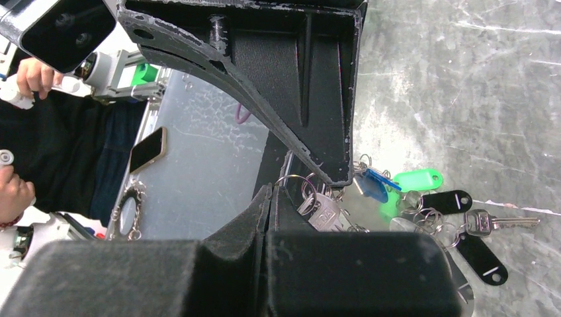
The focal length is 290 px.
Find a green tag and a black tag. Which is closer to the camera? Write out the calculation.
Green tag: pixel (421, 179), depth: about 29.7 cm
Black tag: pixel (475, 252), depth: about 25.7 cm
Comparison: 25.7 < 29.7
Closer to the camera: black tag
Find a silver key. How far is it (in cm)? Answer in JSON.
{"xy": [481, 222], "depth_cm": 26.1}
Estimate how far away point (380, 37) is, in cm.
37.9
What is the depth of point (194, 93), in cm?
61.9
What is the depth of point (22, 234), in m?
0.780
